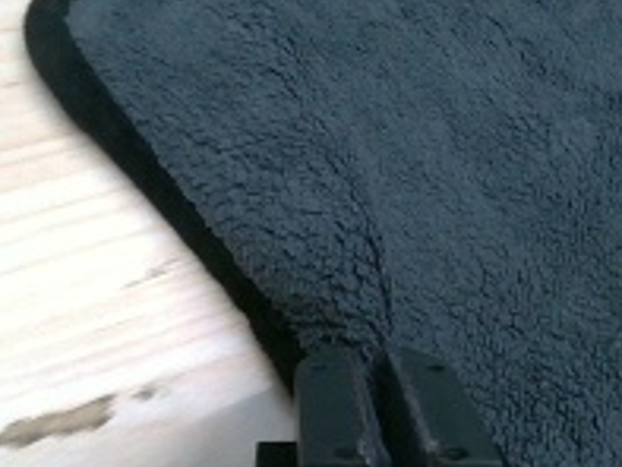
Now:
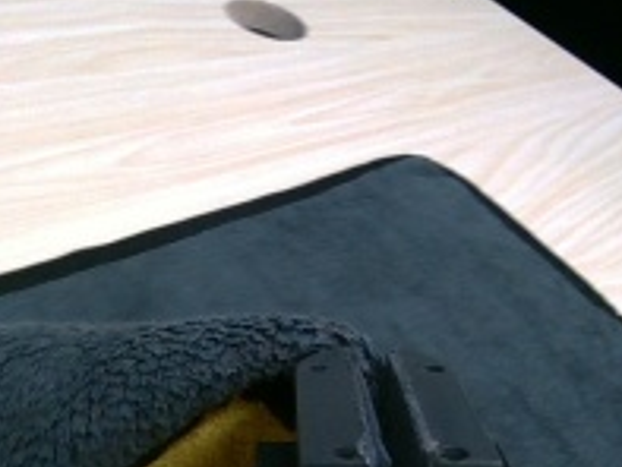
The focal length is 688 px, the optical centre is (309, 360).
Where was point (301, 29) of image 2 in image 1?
out of view
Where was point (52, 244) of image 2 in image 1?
out of view
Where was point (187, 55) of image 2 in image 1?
out of view
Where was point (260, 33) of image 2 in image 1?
out of view
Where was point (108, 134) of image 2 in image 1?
out of view
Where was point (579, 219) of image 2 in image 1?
out of view
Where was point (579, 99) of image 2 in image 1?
out of view
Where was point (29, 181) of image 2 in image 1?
out of view
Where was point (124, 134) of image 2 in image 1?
out of view
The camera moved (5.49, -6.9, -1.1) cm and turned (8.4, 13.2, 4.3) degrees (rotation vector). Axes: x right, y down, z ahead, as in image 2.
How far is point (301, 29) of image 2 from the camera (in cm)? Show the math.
Match in image 1: out of view, so can't triangulate
Depth ~ 41.7 cm
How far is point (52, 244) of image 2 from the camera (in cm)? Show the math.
Match in image 1: out of view, so can't triangulate
Depth ~ 24.2 cm
